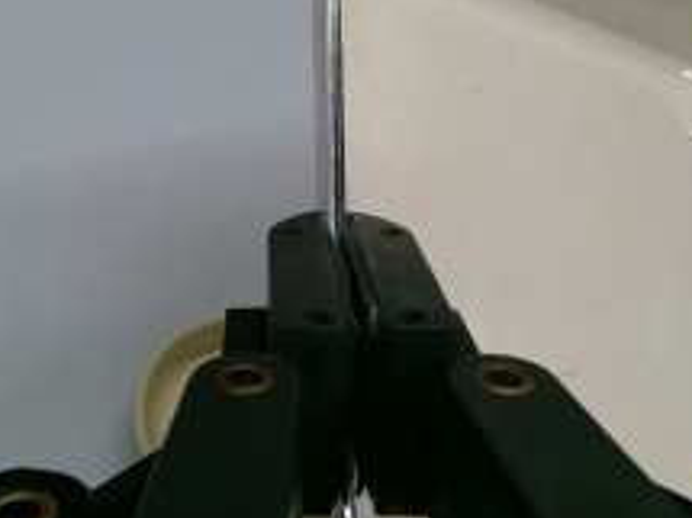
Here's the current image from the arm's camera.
Question: What's the camera depth reading for the white dish located at column 603, row 226? (in centimetres)
Answer: Approximately 18.5 cm

Question: What's the camera depth reading for the spot at pixel column 220, row 223? (in centimetres)
Answer: Approximately 25.9 cm

Question: What's the camera depth reading for the spot at pixel column 98, row 139? (in centimetres)
Answer: Approximately 26.0 cm

Question: What's the camera depth reading for the spot at pixel column 181, row 246? (in centimetres)
Answer: Approximately 24.8 cm

Question: What's the camera depth reading for the spot at pixel column 214, row 104? (in centimetres)
Answer: Approximately 29.3 cm

Question: What's the camera depth reading for the spot at pixel column 252, row 249? (in centimetres)
Answer: Approximately 25.9 cm

